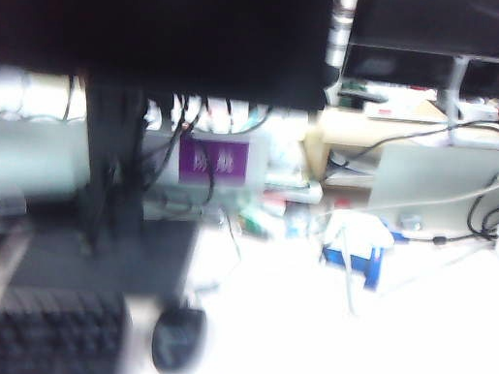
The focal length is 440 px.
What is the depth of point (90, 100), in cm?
57.5
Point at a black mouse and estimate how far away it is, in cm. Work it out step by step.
Pixel: (179, 330)
Edge pixels: (152, 339), (202, 339)
Size in the image = 202 - 152 = 50 px
Real size ≈ 5.5 cm
Distance from the camera = focal length × real size / size in the image = 440 × 5.5 / 50 = 48.4 cm
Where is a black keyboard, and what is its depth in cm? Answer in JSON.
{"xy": [42, 354], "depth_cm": 44.3}
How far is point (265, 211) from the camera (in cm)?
78.8
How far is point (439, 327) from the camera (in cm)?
60.5
